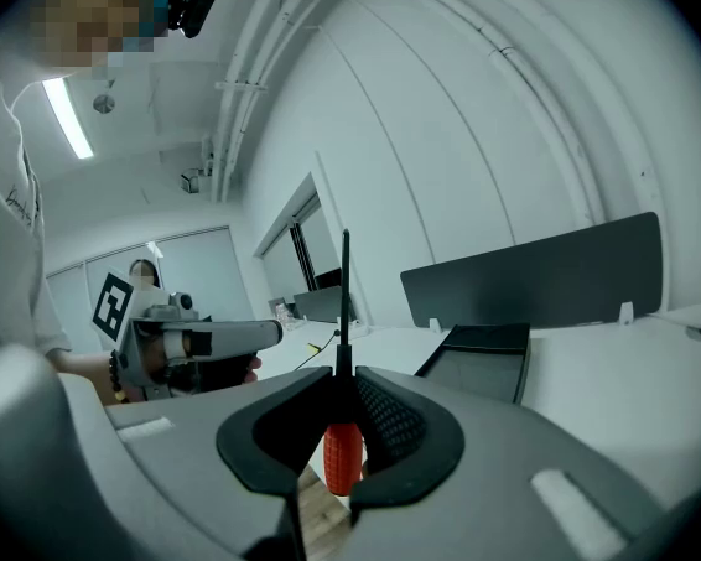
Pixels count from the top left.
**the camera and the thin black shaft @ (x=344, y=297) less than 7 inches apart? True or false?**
True.

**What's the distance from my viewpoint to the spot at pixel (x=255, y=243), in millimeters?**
2594 millimeters.

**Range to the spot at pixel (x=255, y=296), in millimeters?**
2732 millimeters.

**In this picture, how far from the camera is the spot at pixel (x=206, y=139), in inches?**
64.3 inches.

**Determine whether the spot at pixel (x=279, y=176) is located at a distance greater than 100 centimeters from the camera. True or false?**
True.

